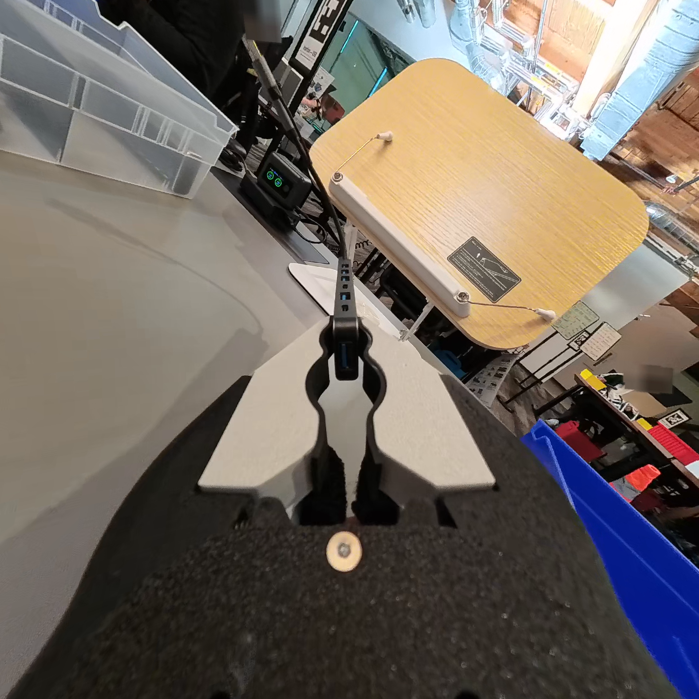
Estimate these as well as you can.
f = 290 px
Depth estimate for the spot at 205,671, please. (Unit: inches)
From where the picture was taken, the spot at 205,671 is about 1.5 in away.
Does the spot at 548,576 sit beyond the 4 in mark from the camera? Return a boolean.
false
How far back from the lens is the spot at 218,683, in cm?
Looking through the camera, the spot at 218,683 is about 3.7 cm away.
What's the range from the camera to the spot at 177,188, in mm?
The camera sees the spot at 177,188 at a depth of 347 mm.
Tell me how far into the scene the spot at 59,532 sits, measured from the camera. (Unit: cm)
From the viewpoint of this photo, the spot at 59,532 is 10.8 cm away.
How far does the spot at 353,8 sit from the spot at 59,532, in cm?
The estimated distance from the spot at 353,8 to the spot at 59,532 is 714.3 cm.
